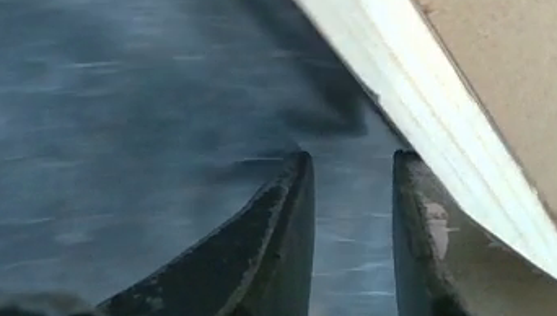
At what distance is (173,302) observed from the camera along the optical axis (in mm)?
77

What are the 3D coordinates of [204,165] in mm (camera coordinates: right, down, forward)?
(-14, 1, 144)

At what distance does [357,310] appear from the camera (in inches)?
7.32

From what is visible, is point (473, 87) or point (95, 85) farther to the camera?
point (473, 87)

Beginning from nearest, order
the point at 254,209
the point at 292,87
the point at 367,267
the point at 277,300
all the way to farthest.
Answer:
the point at 277,300, the point at 254,209, the point at 292,87, the point at 367,267

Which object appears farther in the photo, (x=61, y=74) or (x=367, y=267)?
(x=367, y=267)

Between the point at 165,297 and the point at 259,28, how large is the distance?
6.5cm

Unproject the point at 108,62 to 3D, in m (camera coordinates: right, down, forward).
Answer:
(-0.029, -0.017, 0.125)

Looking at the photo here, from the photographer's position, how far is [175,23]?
125mm

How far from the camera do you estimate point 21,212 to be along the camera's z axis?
0.137 metres

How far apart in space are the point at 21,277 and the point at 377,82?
79mm

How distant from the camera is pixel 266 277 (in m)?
0.086

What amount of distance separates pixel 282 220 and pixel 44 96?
0.050 m

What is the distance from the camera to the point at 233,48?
0.431ft

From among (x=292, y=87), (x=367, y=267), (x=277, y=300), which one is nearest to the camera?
(x=277, y=300)

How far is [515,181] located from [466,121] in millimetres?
26

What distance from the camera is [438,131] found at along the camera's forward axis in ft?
0.473

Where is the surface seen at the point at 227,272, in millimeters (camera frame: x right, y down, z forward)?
(-6, 14, 88)

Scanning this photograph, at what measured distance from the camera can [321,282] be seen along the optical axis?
176 millimetres

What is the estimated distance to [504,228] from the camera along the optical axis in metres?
0.169

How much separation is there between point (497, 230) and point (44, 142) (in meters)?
0.103

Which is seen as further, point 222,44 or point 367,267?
point 367,267
